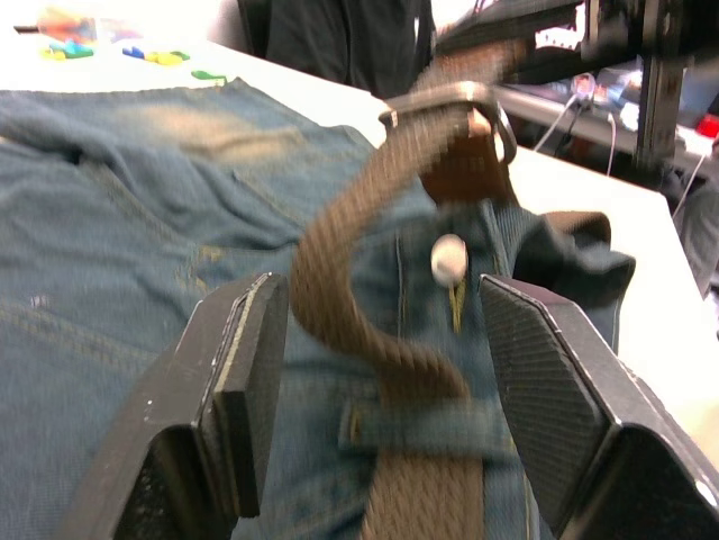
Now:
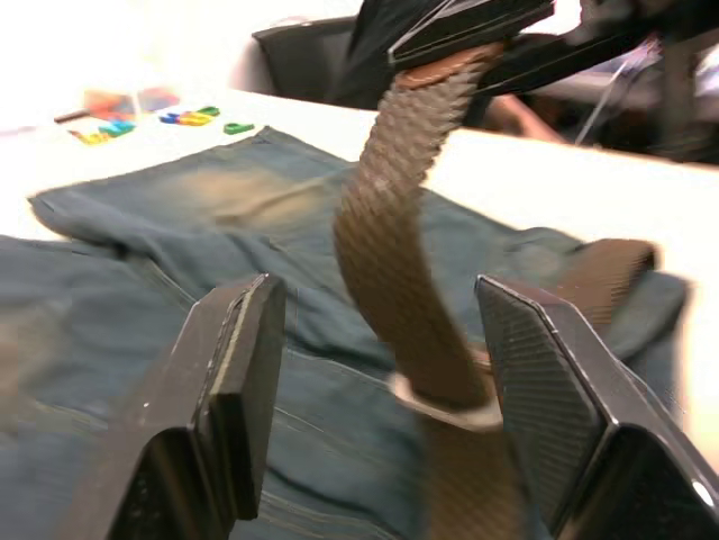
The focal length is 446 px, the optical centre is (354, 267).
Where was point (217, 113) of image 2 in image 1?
[186, 58]
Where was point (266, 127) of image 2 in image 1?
[238, 80]
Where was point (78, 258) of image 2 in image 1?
[23, 159]
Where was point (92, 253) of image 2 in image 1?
[39, 157]
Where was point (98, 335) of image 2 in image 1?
[43, 232]
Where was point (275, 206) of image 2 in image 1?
[243, 147]
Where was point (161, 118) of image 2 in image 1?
[124, 51]
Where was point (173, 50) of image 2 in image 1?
out of view
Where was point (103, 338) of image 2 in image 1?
[49, 235]
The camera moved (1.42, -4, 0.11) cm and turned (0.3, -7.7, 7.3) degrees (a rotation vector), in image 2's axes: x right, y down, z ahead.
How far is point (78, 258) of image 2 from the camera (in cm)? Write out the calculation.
Same point in image 1: (23, 159)
Lens distortion: small
With the camera's turn undone = (23, 159) rotated by (-0.3, 7.7, -7.3) degrees = (99, 206)
Parallax in y = 206 − 258 = -52 px
Pixels from centre = 206 − 267 = -61 px
Depth = (focal length × move down − pixels from centre × move ahead) ÷ parallax = (446 × (-4) − (-61) × 0.11) ÷ (-52) = (-1784 − (-6.71)) ÷ (-52) = -1777.29 ÷ (-52) = 34.2 cm
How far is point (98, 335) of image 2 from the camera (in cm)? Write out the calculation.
Same point in image 1: (43, 232)
Lens distortion: small
With the camera's turn undone = (43, 232) rotated by (-0.3, 7.7, -7.3) degrees = (123, 270)
Parallax in y = 270 − 335 = -65 px
Pixels from centre = 270 − 267 = 3 px
Depth = (focal length × move down − pixels from centre × move ahead) ÷ parallax = (446 × (-4) − 3 × 0.11) ÷ (-65) = (-1784 − 0.33) ÷ (-65) = -1784.33 ÷ (-65) = 27.5 cm
